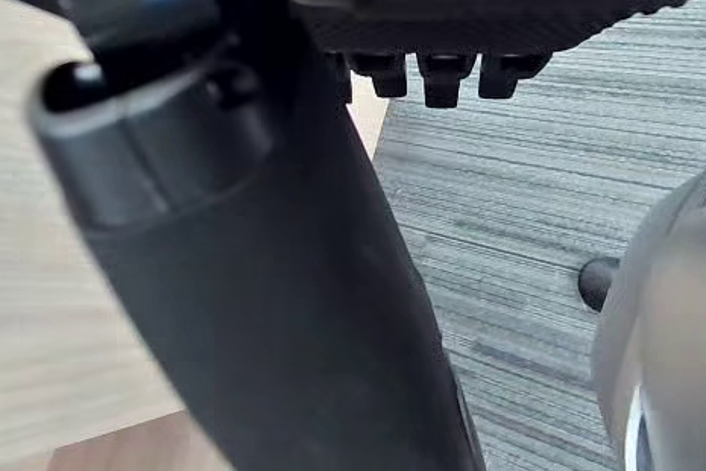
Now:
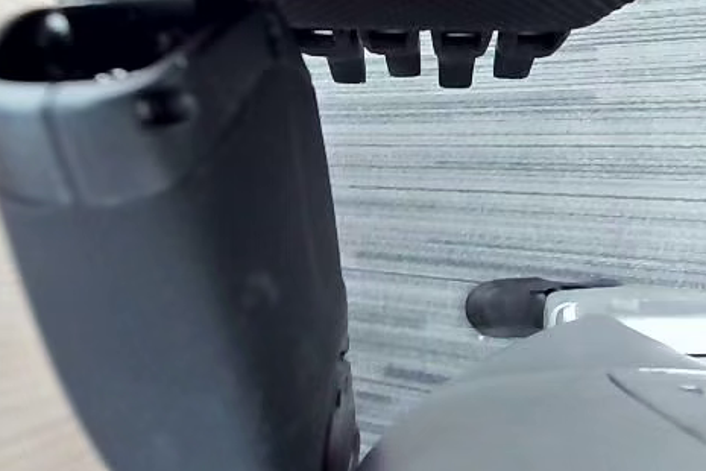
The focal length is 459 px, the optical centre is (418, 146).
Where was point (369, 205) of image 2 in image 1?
[477, 175]
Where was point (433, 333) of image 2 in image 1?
[531, 317]
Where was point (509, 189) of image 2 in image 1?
[638, 181]
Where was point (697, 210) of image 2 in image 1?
out of view
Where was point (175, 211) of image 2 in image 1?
moved
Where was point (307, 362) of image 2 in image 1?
on the gripper
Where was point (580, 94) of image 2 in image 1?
out of view
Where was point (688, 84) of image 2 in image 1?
out of view
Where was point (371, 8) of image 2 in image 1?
on the gripper
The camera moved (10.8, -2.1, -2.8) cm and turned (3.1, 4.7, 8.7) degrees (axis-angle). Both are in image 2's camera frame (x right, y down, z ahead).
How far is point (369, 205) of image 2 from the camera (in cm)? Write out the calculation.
In image 1: (477, 175)
Lens distortion: small
Corrected for the turn = (477, 175) rotated by (-3.1, -4.7, -8.7) degrees = (445, 193)
Disparity in x = 445 - 369 = 76 px
Pixels from centre = 445 - 418 = 27 px
Depth = (focal length · move right - pixels from centre · move ahead) / disparity = (459 · 10.8 - 27 · (-2.8)) / 76 = (4957.2 - (-75.6)) / 76 = 5032.8 / 76 = 66.2 cm
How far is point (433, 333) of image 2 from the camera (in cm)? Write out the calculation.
In image 1: (531, 317)
Lens distortion: small
Corrected for the turn = (531, 317) rotated by (-3.1, -4.7, -8.7) degrees = (520, 326)
Disparity in x = 520 - 433 = 87 px
Pixels from centre = 520 - 418 = 102 px
Depth = (focal length · move right - pixels from centre · move ahead) / disparity = (459 · 10.8 - 102 · (-2.8)) / 87 = (4957.2 - (-285.6)) / 87 = 5242.8 / 87 = 60.3 cm
